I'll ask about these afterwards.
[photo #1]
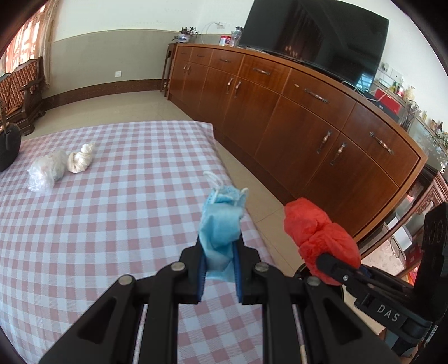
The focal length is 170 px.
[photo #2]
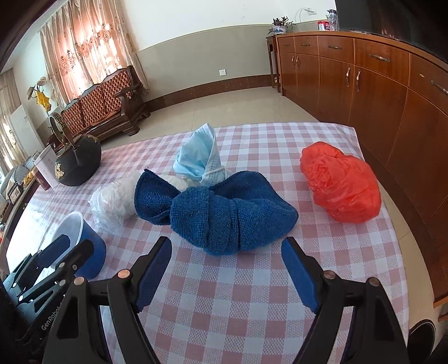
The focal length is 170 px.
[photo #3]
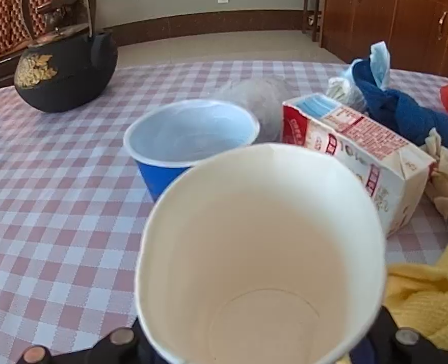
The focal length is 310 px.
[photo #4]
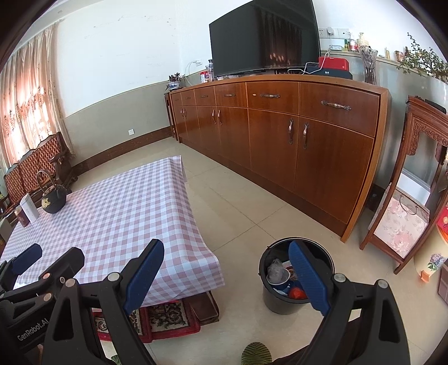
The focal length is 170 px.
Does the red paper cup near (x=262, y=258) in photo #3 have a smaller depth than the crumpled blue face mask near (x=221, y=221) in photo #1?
no
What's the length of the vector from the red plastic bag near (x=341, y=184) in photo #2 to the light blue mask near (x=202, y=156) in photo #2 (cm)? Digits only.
12.3
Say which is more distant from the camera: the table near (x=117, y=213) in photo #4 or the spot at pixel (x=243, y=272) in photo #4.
spot at pixel (x=243, y=272) in photo #4
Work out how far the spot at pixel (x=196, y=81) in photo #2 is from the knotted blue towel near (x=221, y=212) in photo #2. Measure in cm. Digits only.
246.0
